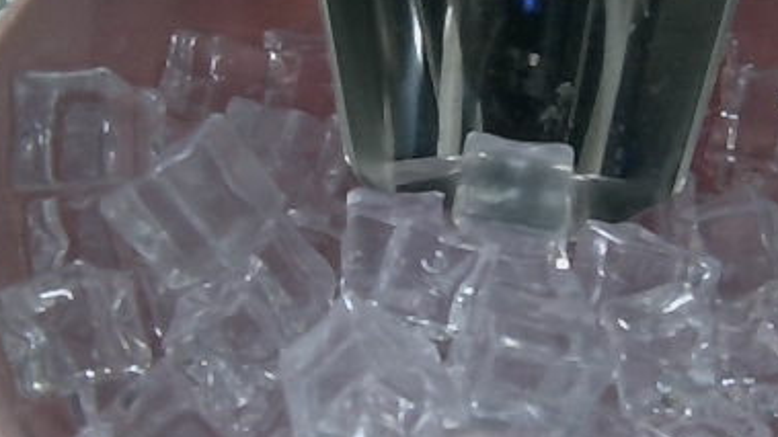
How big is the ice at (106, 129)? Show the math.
Real size ≈ 2.9 cm
Edge pixels: (15, 129), (163, 129)
Size in the image = 163 − 15 = 148 px
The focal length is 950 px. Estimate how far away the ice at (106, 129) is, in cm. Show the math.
Depth = focal length × real size ÷ size in the image = 950 × 2.9 ÷ 148 = 18.6 cm
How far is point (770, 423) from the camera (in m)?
0.185
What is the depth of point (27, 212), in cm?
17.5
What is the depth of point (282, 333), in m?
0.171
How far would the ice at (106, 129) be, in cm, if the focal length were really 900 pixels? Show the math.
Depth = focal length × real size ÷ size in the image = 900 × 2.9 ÷ 148 = 17.6 cm
